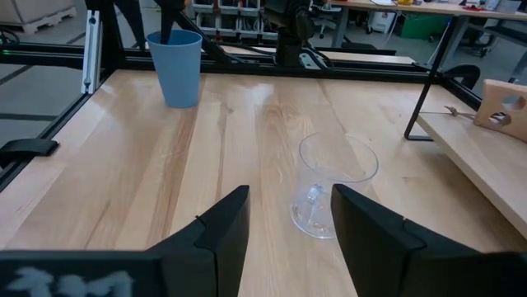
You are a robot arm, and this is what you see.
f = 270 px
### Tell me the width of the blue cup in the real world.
0.064 metres

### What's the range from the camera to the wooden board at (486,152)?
0.332 metres

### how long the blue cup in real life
0.121 metres

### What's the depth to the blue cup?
0.379 metres

